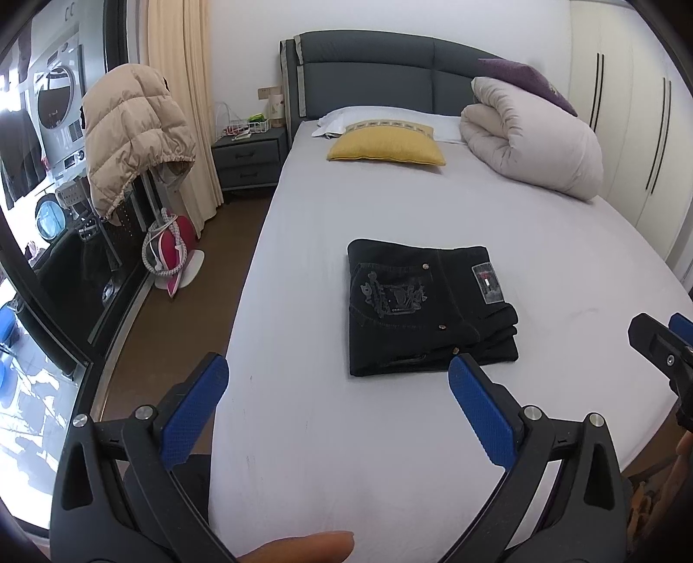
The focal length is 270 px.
**Question:** What's the camera depth reading for the point at (422, 76)? (in meters) Answer in a sentence.
**Answer:** The distance from the camera to the point at (422, 76) is 1.33 m.

**Question:** Can you tell how far the point at (222, 87) is from the camera? (in meters) Answer in a sentence.
**Answer:** The point at (222, 87) sits 1.43 m from the camera.

**Question:** The point at (170, 370) is how far from the camera? (in meters) Answer in a sentence.
**Answer:** Looking through the camera, the point at (170, 370) is about 1.02 m away.

